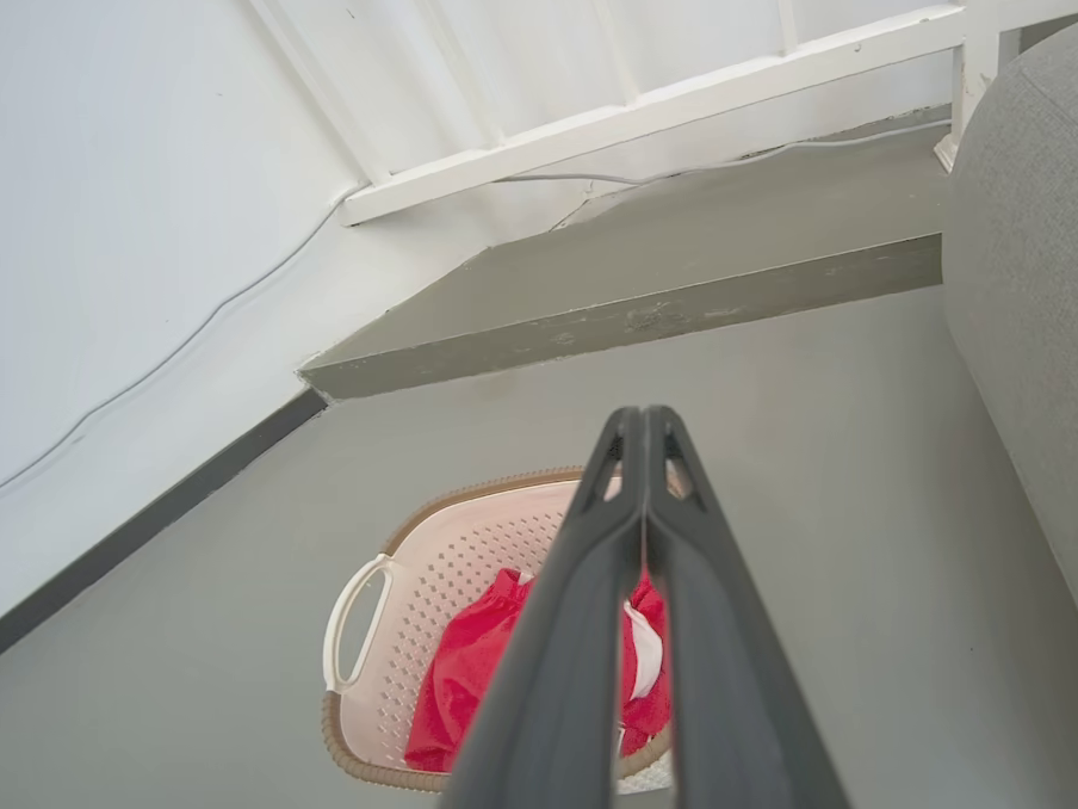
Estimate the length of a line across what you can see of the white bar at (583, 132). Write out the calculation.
Real size ~ 81.5 cm
Edge pixels: (344, 203), (963, 20)
Size in the image = sqrt((963 - 344)**2 + (203 - 20)**2) = 645 px
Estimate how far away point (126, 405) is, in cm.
78.3
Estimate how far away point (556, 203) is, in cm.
105.4
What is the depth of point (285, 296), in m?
0.853
